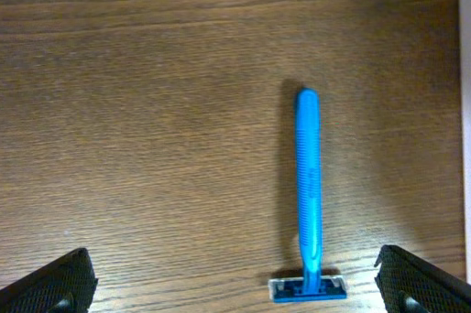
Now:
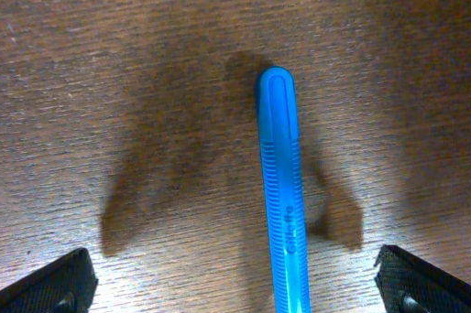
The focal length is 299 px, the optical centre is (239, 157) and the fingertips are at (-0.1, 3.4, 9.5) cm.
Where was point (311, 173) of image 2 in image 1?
[324, 154]
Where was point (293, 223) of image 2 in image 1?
[313, 178]
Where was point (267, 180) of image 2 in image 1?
[298, 153]
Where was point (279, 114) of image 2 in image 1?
[309, 115]
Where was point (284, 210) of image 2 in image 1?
[308, 170]
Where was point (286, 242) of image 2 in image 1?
[309, 190]
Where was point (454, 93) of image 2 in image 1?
[410, 110]
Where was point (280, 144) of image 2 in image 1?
[309, 131]
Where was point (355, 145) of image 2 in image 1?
[352, 138]
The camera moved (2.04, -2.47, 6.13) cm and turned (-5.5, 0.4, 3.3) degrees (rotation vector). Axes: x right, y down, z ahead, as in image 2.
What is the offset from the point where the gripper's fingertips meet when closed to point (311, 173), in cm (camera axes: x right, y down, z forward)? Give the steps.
In image 1: (324, 154)
Lens distortion: small
Without the rotation = (324, 154) rotated by (5.5, -0.4, -3.3) degrees = (321, 120)
Shift in y = 120 − 173 = -53 px
Pixels from centre = 120 − 157 = -37 px
Depth = (focal length × move down − pixels from centre × move ahead) ÷ shift = (299 × (-2.47) − (-37) × 6.13) ÷ (-53) = (-738.53 − (-226.81)) ÷ (-53) = -511.72 ÷ (-53) = 9.7 cm
Right of the camera = (x − centre x) × depth ÷ focal length = (311 − 239) × 9.7 ÷ 299 = 2.3 cm
Down from the camera = (y − centre y) × depth ÷ focal length = (173 − 157) × 9.7 ÷ 299 = 0.5 cm
Offset = (right, down, depth) − fingertips = (2.3, 0.5, 9.7) − (-0.1, 3.4, 9.5) = (2.4, -2.9, 0.2) cm
Is that point where the fingertips would close? no
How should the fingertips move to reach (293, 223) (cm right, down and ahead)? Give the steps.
In image 1: (313, 178)
Lens distortion: small
Without the rotation = (313, 178) rotated by (5.5, -0.4, -3.3) degrees = (311, 145)
Shift in y = 145 − 223 = -78 px
Pixels from centre = 145 − 157 = -12 px
Depth = (focal length × move down − pixels from centre × move ahead) ÷ shift = (299 × (-2.47) − (-12) × 6.13) ÷ (-78) = (-738.53 − (-73.56)) ÷ (-78) = -664.97 ÷ (-78) = 8.5 cm
Right of the camera = (x − centre x) × depth ÷ focal length = (293 − 239) × 8.5 ÷ 299 = 1.5 cm
Down from the camera = (y − centre y) × depth ÷ focal length = (223 − 157) × 8.5 ÷ 299 = 1.9 cm
Offset = (right, down, depth) − fingertips = (1.5, 1.9, 8.5) − (-0.1, 3.4, 9.5) = (1.6, -1.5, -1.0) cm
Is that point where the fingertips would close? maybe
